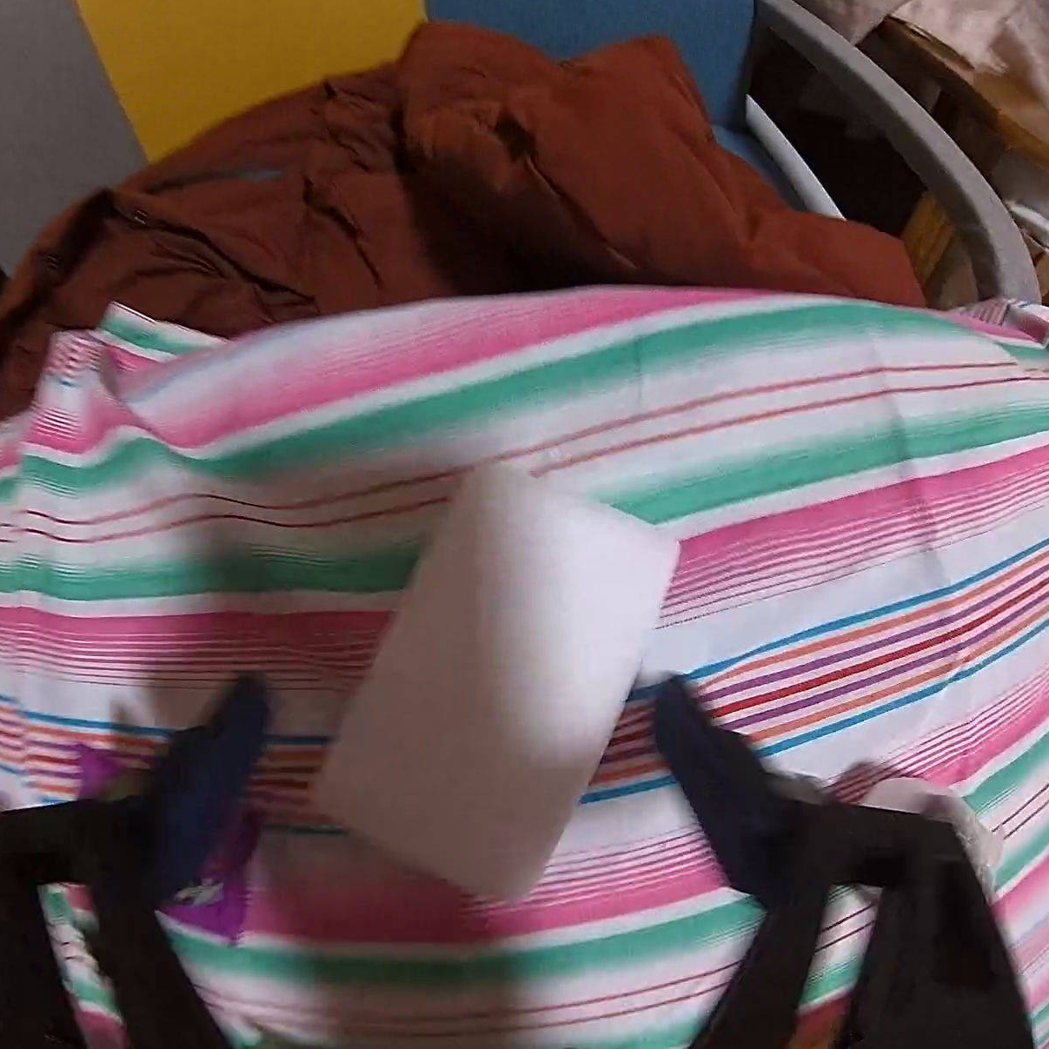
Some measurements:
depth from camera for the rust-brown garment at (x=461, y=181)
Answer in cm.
~21.1 cm
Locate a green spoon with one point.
No green spoon in this image
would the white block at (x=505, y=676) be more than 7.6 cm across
No
